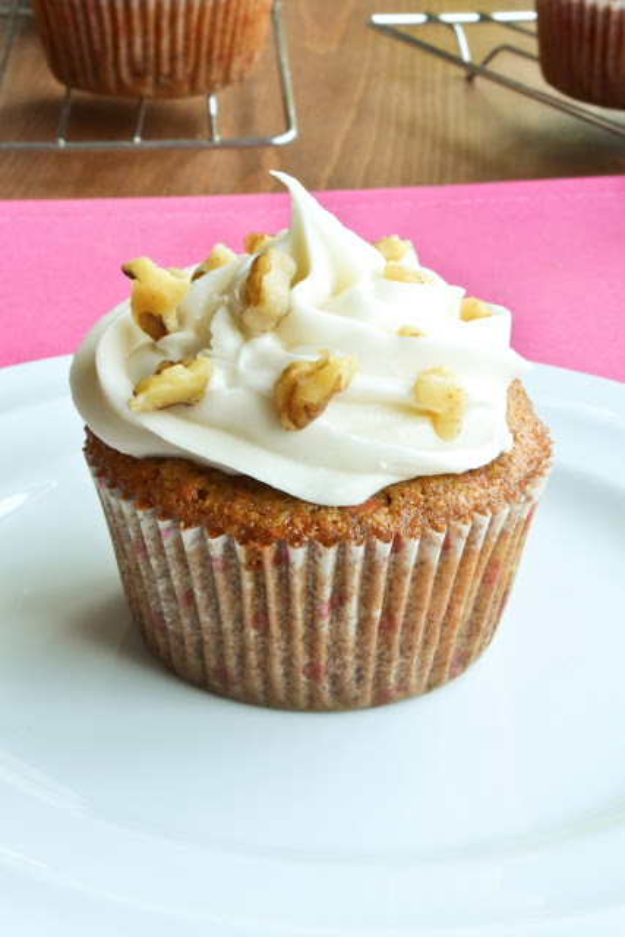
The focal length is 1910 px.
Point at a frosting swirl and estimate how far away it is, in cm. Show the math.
Pixel: (312, 327)
Endpoints: (70, 375), (527, 366)
Size in the image = sqrt((527 - 70)^2 + (375 - 366)^2) = 457 px
Real size ≈ 6.9 cm
Distance = focal length * real size / size in the image = 1910 * 6.9 / 457 = 28.8 cm
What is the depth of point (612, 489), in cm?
34.9
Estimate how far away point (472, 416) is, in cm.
28.7
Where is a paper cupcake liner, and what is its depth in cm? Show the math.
Pixel: (315, 605)
Endpoints: (131, 605), (504, 605)
Size in the image = 504 - 131 = 373 px
Real size ≈ 5.8 cm
Distance = focal length * real size / size in the image = 1910 * 5.8 / 373 = 29.7 cm
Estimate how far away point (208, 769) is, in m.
0.288
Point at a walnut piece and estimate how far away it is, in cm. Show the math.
Pixel: (268, 290)
Endpoints: (258, 331), (277, 249)
Size in the image = sqrt((277 - 258)^2 + (331 - 249)^2) = 84 px
Real size ≈ 1.3 cm
Distance = focal length * real size / size in the image = 1910 * 1.3 / 84 = 29.6 cm
